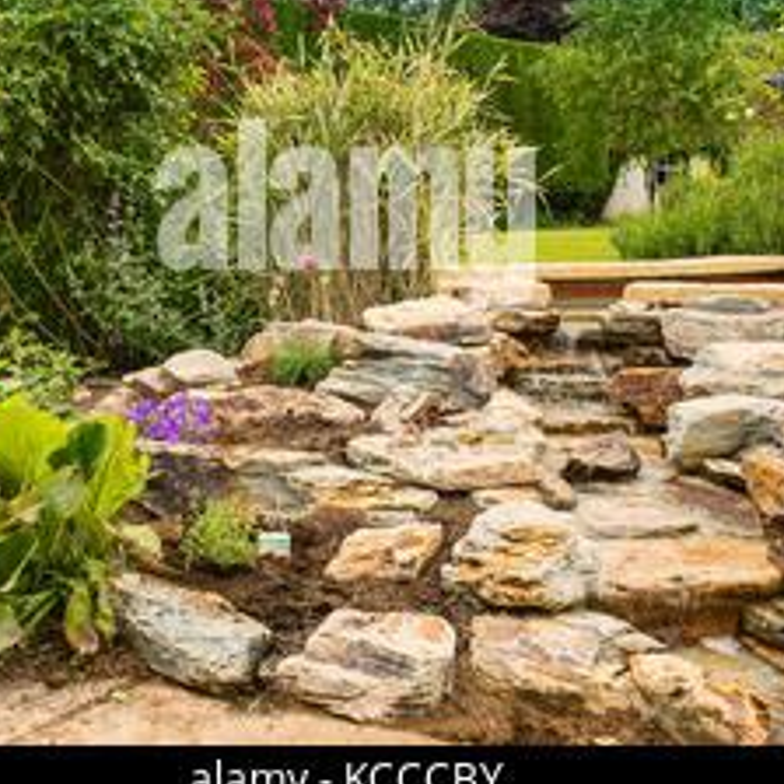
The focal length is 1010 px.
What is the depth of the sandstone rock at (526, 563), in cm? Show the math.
Edge pixels: (441, 564), (593, 564)
Actual size: about 34.0 cm
Size in pixels = 593 - 441 = 152 px
Distance = focal length * actual size / size in pixels = 1010 * 34.0 / 152 = 225.9 cm
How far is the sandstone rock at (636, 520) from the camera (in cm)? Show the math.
Edge pixels: (576, 517), (696, 518)
Actual size: about 33.6 cm
Size in pixels = sqrt((696 - 576)^2 + (518 - 517)^2) = 120 px
Distance = focal length * actual size / size in pixels = 1010 * 33.6 / 120 = 282.8 cm
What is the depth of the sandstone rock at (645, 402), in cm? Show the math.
Edge pixels: (608, 393), (683, 393)
Actual size: about 29.0 cm
Size in pixels = 683 - 608 = 75 px
Distance = focal length * actual size / size in pixels = 1010 * 29.0 / 75 = 390.5 cm
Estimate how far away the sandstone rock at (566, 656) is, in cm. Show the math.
Edge pixels: (470, 626), (664, 648)
Actual size: about 38.3 cm
Size in pixels = sqrt((664 - 470)^2 + (648 - 626)^2) = 195 px
Distance = focal length * actual size / size in pixels = 1010 * 38.3 / 195 = 198.4 cm
